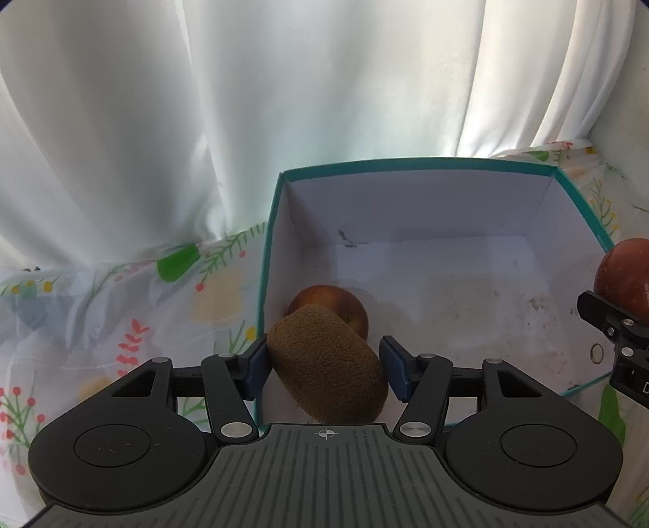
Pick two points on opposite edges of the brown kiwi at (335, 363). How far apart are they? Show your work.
Actual span ≈ 4.0 cm
Edges: (291, 396), (365, 342)
Span in pixels = √((365 − 291)² + (396 − 342)²) = 92 px
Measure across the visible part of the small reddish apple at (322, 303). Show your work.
Actual span ≈ 6.1 cm
Edges: (296, 295), (368, 319)
Span in pixels = √((368 − 296)² + (319 − 295)²) = 76 px
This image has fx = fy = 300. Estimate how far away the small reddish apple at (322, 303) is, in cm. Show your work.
Distance from the camera = focal length × actual span / span in pixels = 300 × 6.1 / 76 = 24.1 cm
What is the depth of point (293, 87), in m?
0.24
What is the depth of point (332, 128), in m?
0.29
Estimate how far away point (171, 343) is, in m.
0.28
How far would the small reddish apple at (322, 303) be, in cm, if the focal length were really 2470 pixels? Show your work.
Distance from the camera = focal length × actual span / span in pixels = 2470 × 6.1 / 76 = 198.2 cm
